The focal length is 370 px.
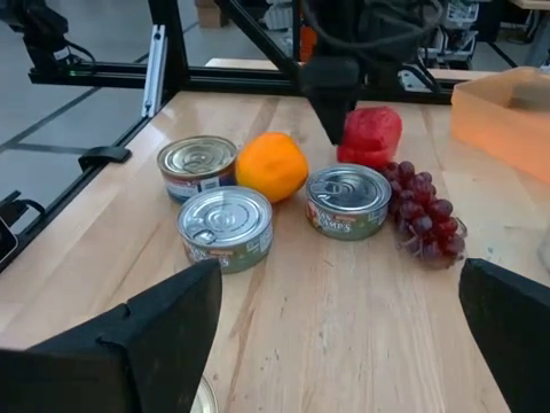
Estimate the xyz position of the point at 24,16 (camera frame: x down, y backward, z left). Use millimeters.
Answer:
(-309, -632, 406)

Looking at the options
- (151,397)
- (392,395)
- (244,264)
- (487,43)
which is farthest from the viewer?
(487,43)

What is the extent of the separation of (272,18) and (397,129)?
2430mm

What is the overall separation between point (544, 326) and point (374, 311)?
0.232 metres

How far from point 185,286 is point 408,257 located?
0.289 metres

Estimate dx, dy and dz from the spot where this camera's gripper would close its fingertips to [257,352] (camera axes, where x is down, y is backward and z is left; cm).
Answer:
(8.7, -16.0, 3.1)

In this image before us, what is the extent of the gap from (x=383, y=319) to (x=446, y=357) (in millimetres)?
51

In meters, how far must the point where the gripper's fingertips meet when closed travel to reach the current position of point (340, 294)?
0.207

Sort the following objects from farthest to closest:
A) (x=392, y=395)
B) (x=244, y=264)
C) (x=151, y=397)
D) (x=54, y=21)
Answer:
1. (x=54, y=21)
2. (x=244, y=264)
3. (x=392, y=395)
4. (x=151, y=397)

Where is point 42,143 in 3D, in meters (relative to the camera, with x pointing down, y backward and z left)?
(-0.366, -2.267, 1.355)

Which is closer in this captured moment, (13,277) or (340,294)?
(340,294)

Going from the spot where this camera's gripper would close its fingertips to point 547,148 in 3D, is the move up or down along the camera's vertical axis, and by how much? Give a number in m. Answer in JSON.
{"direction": "up", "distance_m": 0.086}

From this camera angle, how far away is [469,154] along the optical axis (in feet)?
1.558

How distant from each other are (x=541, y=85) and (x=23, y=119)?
2874 mm

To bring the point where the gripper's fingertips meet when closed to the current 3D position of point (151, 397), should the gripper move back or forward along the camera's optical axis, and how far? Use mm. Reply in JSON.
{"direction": "back", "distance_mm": 39}

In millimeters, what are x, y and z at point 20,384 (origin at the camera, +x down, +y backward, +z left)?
(19, -42, 28)

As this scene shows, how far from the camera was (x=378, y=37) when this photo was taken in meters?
0.367

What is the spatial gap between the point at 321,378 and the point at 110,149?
0.392m

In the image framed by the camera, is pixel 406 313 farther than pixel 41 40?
No

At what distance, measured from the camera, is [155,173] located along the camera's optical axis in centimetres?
46.1

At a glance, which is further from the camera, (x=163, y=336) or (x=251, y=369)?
(x=251, y=369)

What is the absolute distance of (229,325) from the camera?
0.288 m

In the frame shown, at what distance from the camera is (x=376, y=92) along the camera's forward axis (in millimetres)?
606

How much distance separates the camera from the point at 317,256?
34.0 cm

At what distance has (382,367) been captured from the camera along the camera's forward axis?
9.97 inches

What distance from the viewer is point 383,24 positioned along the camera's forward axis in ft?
1.182

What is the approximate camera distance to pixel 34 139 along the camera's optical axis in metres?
2.309
